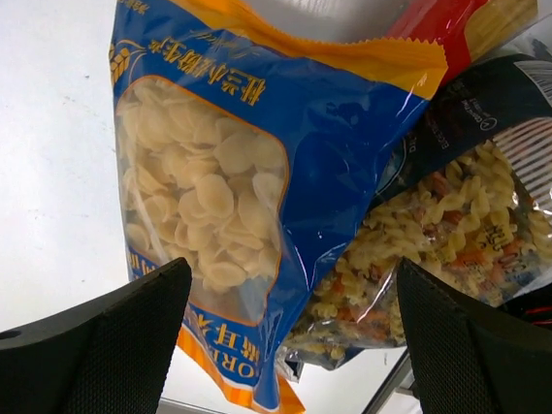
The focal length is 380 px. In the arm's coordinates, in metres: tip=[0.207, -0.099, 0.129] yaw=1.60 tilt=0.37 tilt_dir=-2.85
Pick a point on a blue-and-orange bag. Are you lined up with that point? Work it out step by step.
Blue-and-orange bag: at (219, 179)
Going straight down, the gripper lands at: (293, 253)
Gap right in the image ≈ -0.036 m
Gap up in the image ≈ 0.019 m
Image right, in the arm's axes = (cos(yaw), sin(yaw)) = (cos(1.60), sin(1.60)) = (-0.029, 1.000)
Image up, in the arm's axes = (-sin(yaw), cos(yaw)) = (-1.000, -0.029)
Move = gap right * image right + gap up * image up = -0.036 * (-0.029, 1.000) + 0.019 * (-1.000, -0.029) = (-0.018, -0.037) m
Target = tip + move = (0.207, -0.099) + (-0.018, -0.037) = (0.189, -0.136) m
Length of the move = sqrt((-0.018)^2 + (-0.037)^2) = 0.041 m
Lined up (within 0.02 m)? 0.041 >= 0.02, so no
